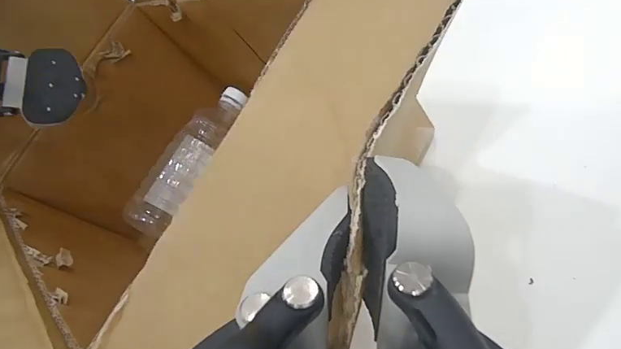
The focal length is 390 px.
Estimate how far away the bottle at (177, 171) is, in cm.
41.1
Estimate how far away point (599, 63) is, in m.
0.281
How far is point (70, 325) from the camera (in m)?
0.214
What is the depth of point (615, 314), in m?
0.212
